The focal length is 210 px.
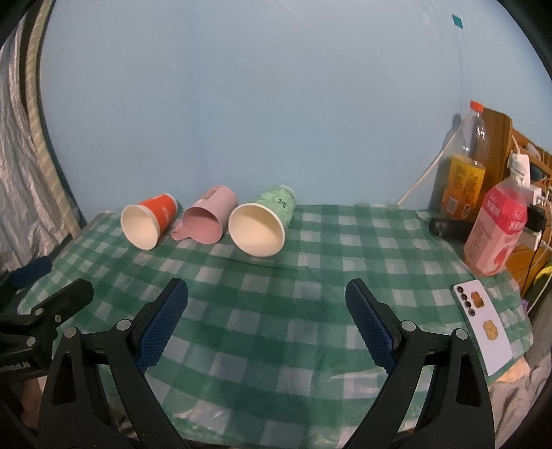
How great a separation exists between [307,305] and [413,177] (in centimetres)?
34.6

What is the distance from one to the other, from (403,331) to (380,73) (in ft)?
1.30

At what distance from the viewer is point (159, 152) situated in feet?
1.30

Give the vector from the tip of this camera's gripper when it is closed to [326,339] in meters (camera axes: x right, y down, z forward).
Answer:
(0.062, 0.089, 0.075)

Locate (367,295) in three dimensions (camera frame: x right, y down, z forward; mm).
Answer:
(47, 33, 89)

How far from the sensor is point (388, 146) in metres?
0.34

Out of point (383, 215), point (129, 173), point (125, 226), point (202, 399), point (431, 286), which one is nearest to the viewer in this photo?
point (202, 399)

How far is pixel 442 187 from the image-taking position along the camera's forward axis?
0.36 metres

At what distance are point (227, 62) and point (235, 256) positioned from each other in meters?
0.34

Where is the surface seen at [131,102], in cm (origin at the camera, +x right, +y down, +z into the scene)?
(-29.2, -26.1, 33.0)

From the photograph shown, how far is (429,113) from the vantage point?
28.4 cm

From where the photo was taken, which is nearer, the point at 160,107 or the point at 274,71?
the point at 274,71

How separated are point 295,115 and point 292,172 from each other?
0.11 m

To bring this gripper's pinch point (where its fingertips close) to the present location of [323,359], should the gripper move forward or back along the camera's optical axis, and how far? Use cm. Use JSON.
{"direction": "forward", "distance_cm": 5.5}

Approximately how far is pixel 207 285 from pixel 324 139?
1.023ft

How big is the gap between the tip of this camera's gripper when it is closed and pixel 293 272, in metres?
0.17

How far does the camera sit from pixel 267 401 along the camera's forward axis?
15.0 cm

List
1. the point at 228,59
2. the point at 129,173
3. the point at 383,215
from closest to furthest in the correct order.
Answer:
1. the point at 228,59
2. the point at 383,215
3. the point at 129,173

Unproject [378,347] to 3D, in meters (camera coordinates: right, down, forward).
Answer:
(0.044, 0.049, 0.066)

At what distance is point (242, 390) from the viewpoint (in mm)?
161

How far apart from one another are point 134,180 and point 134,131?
0.12 m

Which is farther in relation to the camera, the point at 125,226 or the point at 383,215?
the point at 383,215

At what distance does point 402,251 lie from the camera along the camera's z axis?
0.30 metres

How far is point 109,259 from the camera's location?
12.80 inches

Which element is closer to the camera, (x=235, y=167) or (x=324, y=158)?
(x=324, y=158)

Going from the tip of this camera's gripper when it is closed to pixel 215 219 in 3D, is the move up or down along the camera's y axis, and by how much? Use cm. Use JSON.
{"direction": "up", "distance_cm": 4.7}

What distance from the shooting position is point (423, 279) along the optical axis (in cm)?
24.8
